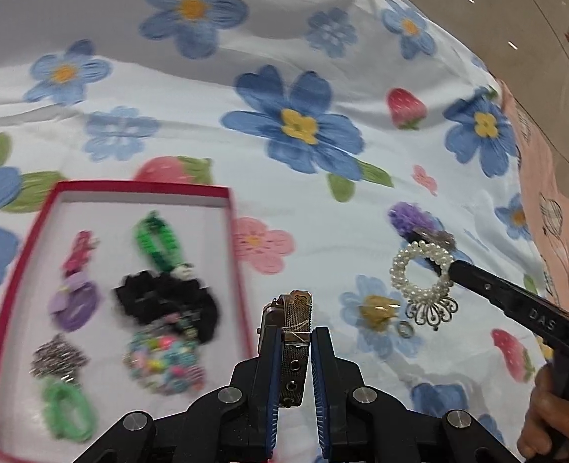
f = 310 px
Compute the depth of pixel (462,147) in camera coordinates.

Approximately 67.3 cm.

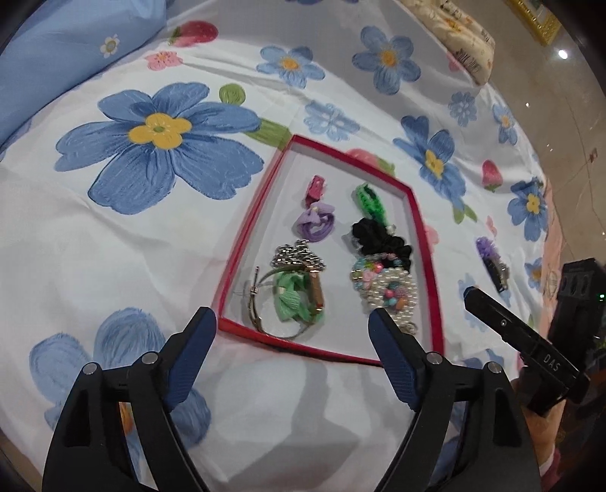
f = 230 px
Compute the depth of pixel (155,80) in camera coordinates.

Approximately 26.9 cm.

